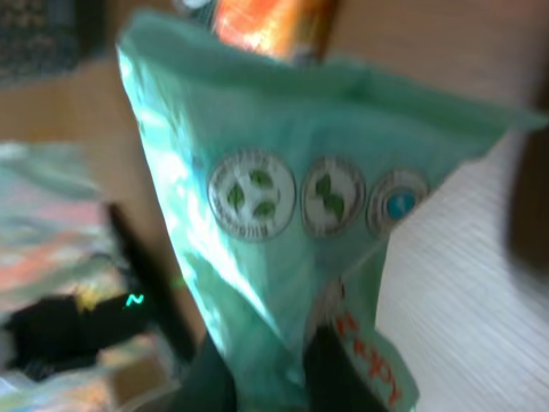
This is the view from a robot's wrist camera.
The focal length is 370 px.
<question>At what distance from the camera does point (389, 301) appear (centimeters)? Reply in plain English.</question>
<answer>From the lens, point (389, 301) is about 17.6 centimeters away.</answer>
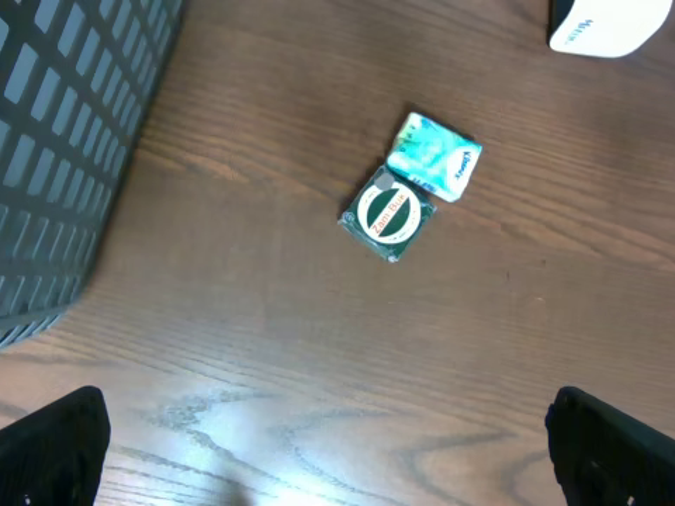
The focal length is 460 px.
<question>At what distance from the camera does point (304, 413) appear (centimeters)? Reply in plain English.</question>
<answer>From the lens, point (304, 413) is about 40.6 centimeters away.</answer>
